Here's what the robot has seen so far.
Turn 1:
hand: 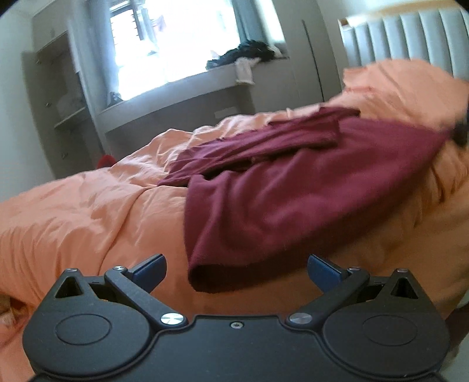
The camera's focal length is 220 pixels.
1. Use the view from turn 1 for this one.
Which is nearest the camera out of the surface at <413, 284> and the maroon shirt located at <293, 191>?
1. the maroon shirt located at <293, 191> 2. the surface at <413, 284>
2
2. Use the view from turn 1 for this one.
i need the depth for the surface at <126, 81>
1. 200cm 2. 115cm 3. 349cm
1
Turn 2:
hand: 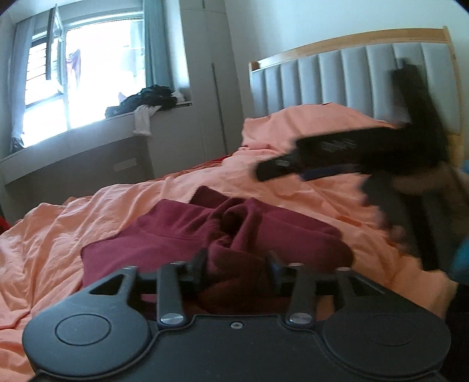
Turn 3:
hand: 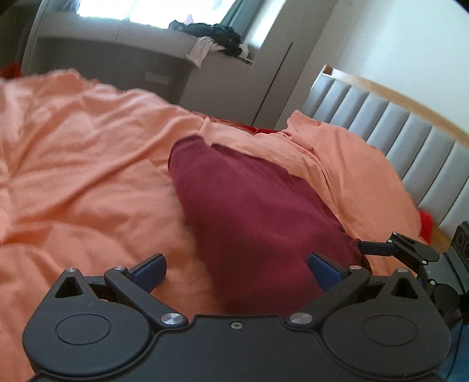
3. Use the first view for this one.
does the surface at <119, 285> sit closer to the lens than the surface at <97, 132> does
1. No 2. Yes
2
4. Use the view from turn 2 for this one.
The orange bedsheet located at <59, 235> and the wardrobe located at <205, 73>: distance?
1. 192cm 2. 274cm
1
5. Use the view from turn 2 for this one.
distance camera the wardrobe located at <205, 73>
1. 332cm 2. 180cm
2
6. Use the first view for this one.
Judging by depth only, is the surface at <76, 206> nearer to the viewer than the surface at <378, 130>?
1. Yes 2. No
2
